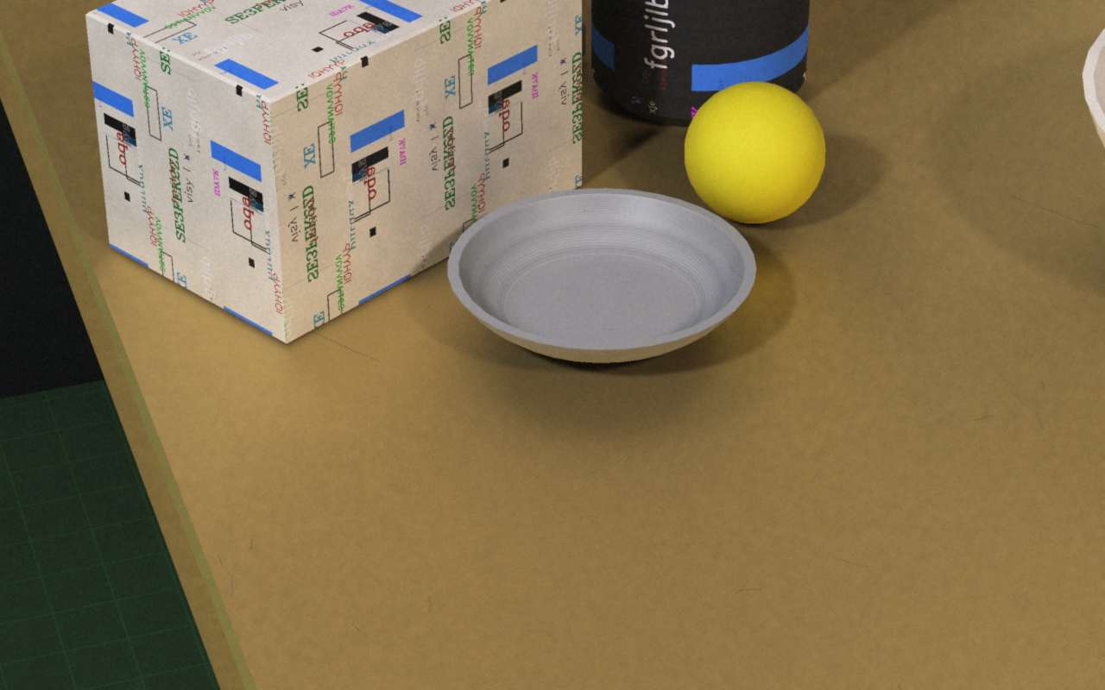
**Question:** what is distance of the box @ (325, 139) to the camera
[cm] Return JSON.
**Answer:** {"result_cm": 75.2}

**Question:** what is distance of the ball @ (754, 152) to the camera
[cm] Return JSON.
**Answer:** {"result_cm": 79.8}

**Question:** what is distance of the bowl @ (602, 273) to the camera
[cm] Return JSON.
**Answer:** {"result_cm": 79.4}

